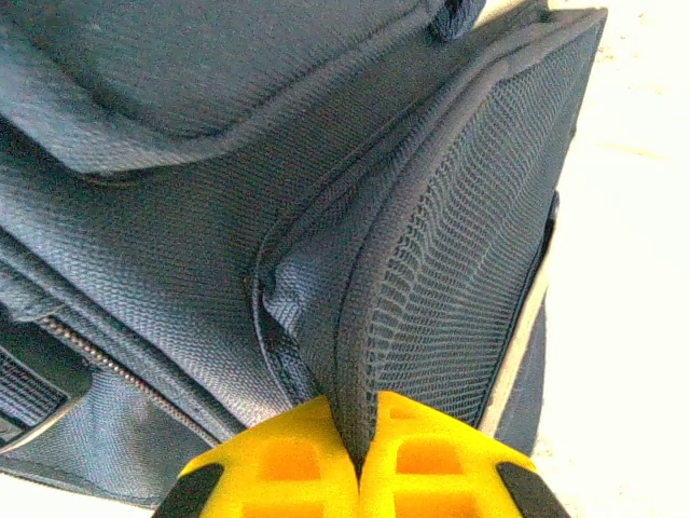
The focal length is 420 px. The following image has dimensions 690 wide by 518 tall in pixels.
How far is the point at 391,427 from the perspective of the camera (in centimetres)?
7.3

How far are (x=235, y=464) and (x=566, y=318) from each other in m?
0.685

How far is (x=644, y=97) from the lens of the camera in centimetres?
57.2

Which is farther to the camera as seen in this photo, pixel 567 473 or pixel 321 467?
pixel 567 473

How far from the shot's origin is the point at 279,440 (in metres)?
0.070

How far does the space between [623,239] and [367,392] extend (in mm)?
715

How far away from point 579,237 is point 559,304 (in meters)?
0.116

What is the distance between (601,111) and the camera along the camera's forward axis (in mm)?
638

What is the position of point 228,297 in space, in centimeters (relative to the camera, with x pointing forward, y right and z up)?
(9.6, -2.8, -0.9)

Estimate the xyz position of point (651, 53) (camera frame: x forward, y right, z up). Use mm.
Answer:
(505, 364, 249)

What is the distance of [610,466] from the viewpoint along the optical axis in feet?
1.866

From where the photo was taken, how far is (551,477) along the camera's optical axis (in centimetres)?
59.3

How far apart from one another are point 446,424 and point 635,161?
774mm

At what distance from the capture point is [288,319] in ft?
0.309

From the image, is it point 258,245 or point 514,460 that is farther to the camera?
point 258,245

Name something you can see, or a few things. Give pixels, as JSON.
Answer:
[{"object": "mesh panel", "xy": [453, 270]}]

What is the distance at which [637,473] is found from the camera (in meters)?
0.555

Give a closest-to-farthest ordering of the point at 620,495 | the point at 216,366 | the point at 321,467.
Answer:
the point at 321,467 < the point at 216,366 < the point at 620,495
